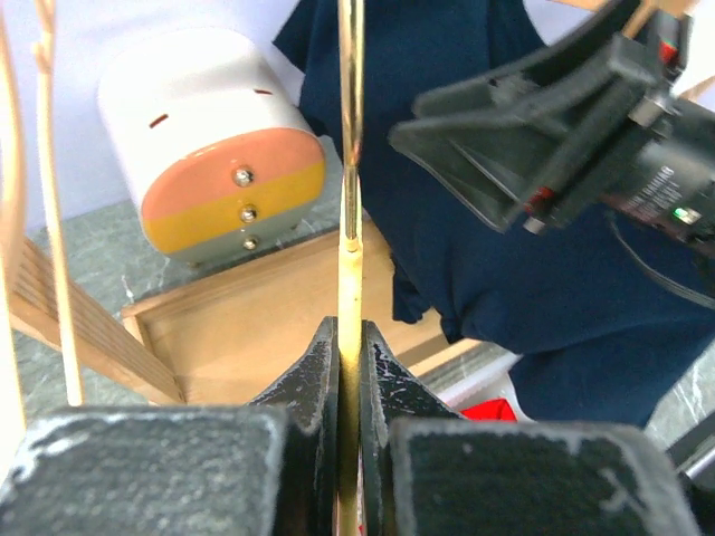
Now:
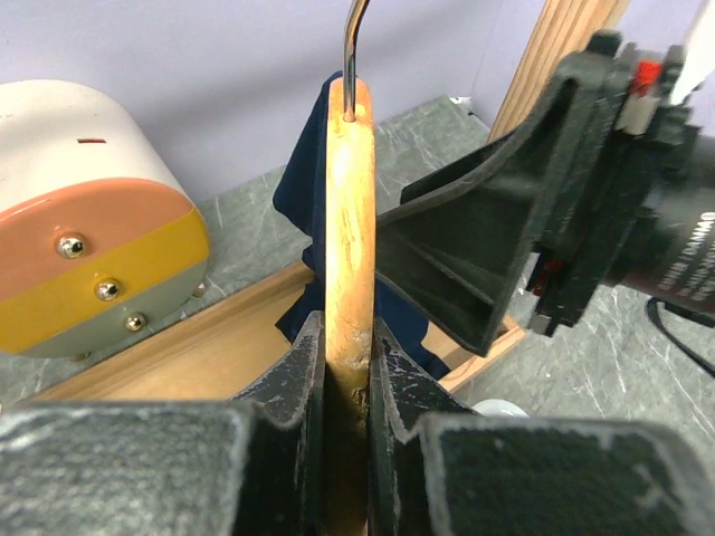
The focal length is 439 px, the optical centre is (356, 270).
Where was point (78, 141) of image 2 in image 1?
[255, 91]
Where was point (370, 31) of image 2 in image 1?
hidden
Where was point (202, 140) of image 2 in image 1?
hidden
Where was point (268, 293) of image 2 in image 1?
hidden
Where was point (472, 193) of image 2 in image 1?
moved
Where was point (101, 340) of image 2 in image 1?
[221, 252]
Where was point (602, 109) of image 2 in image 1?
moved
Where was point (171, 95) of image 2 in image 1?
hidden
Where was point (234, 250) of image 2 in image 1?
[321, 192]
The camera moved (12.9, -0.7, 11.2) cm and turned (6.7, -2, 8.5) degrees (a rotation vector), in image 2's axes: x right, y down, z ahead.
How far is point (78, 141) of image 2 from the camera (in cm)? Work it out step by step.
Same point in image 1: (255, 91)
Lens distortion: small
Without the rotation = (255, 91) rotated by (-6.7, 2, -8.5) degrees = (254, 164)
Parallax in x = 254 - 78 = 176 px
Pixels from centre = 254 - 356 = -102 px
Depth = (focal length · move right - pixels from centre · move ahead) / parallax = (439 · 12.9 - (-102) · 11.2) / 176 = (5663.1 - (-1142.4)) / 176 = 6805.5 / 176 = 38.7 cm
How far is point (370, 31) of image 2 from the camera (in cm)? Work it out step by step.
Same point in image 1: hidden, so can't triangulate
Estimated depth ≈ 61.9 cm
